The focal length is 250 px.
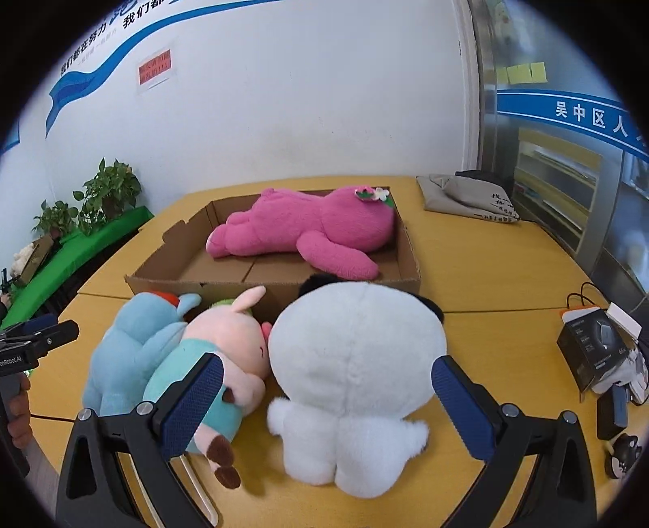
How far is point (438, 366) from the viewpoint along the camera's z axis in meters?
0.100

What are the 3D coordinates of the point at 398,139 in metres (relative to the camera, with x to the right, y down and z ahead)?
(0.293, -0.571, 0.863)

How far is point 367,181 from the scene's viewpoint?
901mm

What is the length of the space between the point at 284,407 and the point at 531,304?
414 mm

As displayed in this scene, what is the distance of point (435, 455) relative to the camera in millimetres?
182

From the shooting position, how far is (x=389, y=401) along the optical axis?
0.159 m

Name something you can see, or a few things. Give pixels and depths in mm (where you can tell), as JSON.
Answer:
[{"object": "magenta bear plush", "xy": [308, 228], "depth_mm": 417}, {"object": "shallow cardboard box", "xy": [170, 284], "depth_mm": 298}, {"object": "black box", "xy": [588, 349]}, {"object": "white panda plush", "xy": [357, 366], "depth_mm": 164}, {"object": "grey cloth bag", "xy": [471, 199], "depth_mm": 608}, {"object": "blue plush", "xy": [122, 353], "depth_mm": 196}]

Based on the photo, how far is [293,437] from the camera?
0.173 m

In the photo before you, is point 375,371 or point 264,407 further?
point 264,407

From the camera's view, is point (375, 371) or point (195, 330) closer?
point (375, 371)

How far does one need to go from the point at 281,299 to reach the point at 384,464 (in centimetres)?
21.1

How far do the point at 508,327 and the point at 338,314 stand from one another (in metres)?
0.284

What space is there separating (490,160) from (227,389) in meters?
1.166

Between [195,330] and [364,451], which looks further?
[195,330]

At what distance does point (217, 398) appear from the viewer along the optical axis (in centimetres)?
17.8

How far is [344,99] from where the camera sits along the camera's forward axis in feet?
2.575

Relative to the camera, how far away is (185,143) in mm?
917

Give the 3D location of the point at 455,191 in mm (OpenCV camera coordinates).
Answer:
(376, -260, 623)
